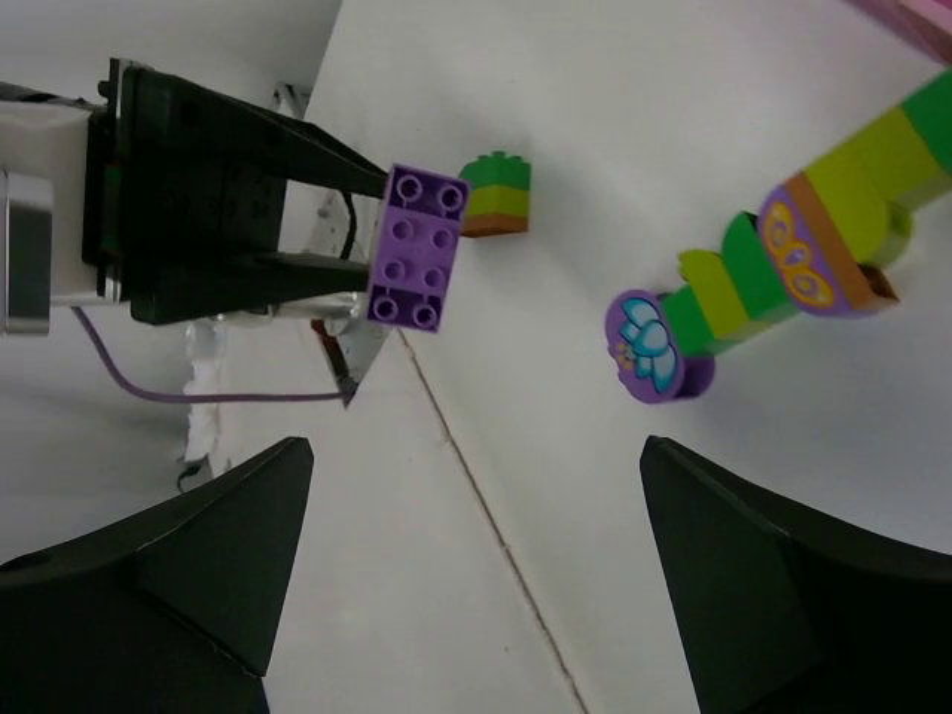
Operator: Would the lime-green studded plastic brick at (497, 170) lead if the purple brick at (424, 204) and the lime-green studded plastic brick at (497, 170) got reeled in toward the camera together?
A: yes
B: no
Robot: B: no
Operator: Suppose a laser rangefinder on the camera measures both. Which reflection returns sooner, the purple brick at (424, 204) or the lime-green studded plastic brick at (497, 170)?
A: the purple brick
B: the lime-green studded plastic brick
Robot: A: the purple brick
